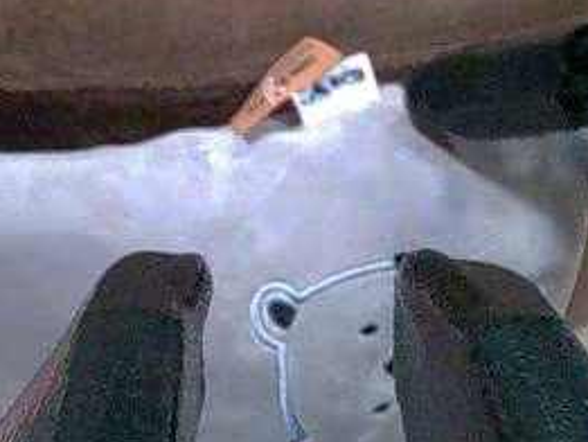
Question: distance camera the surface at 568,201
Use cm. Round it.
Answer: It's about 31 centimeters away.

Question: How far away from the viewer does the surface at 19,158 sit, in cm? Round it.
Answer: Depth: 31 centimeters.

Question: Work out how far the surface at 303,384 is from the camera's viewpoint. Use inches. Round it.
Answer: It's about 12 inches away.

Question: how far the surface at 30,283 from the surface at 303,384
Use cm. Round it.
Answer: About 10 centimeters apart.

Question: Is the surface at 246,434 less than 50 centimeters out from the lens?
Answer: yes

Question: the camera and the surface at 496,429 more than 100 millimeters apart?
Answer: no

